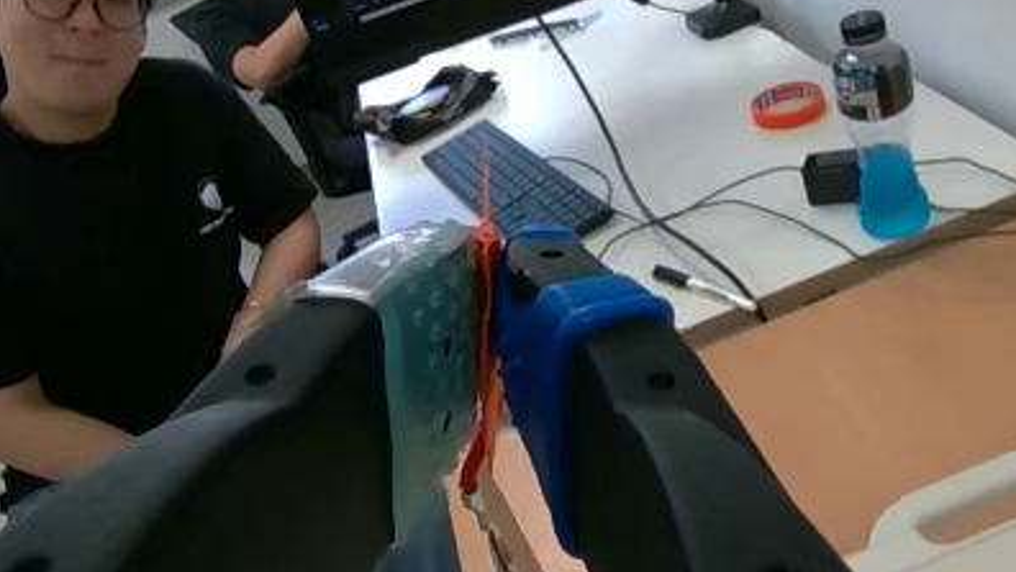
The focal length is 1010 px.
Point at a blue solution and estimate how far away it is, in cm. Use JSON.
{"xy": [894, 209], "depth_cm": 97.3}
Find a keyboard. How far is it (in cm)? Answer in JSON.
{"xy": [529, 193], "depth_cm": 125.2}
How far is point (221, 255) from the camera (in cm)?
132.4
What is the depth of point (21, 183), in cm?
114.9
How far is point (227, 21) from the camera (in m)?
2.50
